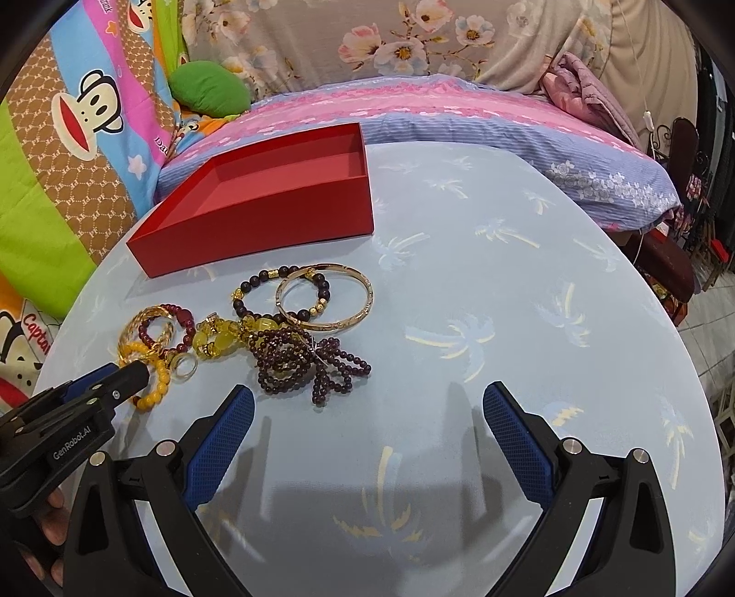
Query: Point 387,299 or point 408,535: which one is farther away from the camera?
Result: Point 387,299
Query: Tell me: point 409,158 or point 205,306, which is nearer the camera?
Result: Point 205,306
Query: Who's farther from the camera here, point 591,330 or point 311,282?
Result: Point 311,282
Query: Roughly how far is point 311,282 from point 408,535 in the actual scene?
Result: 16.5 cm
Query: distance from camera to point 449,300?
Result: 17.1 cm
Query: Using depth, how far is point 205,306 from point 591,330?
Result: 27.5 cm
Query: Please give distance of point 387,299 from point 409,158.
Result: 25.6 cm
